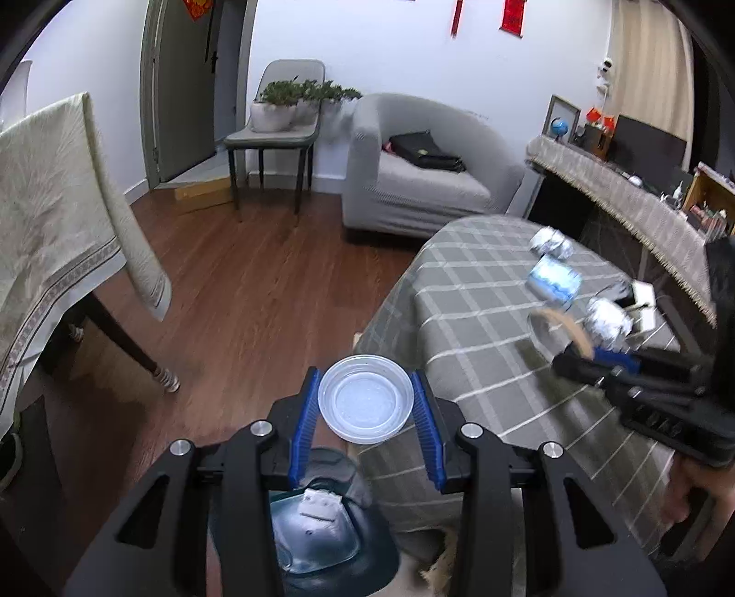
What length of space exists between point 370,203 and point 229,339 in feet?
2.320

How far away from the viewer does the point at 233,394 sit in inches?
25.79

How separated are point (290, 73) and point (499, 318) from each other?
1.568 meters

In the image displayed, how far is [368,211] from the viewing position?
3.518 feet

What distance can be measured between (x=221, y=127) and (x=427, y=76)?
6.997ft

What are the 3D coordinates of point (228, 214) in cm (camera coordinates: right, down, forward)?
(-72.2, -47.3, 131.8)

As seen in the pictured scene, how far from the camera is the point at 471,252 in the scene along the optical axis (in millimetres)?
291

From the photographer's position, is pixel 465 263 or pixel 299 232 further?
pixel 299 232

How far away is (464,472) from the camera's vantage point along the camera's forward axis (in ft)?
0.212

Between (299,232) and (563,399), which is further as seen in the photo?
(299,232)

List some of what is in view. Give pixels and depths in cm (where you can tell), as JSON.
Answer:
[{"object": "wood floor", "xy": [257, 285], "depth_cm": 96.2}, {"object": "clear plastic lid", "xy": [366, 398]}, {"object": "dark bag", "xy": [322, 542], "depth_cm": 42.0}]

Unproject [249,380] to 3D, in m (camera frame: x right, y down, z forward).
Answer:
(-0.312, 0.206, 0.694)

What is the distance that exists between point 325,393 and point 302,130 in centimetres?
134.9

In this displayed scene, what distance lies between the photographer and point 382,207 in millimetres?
1051

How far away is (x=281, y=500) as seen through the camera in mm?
478

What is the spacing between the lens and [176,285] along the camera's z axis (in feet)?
2.954

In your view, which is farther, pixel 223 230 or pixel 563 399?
pixel 223 230

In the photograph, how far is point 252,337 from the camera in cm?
79.8
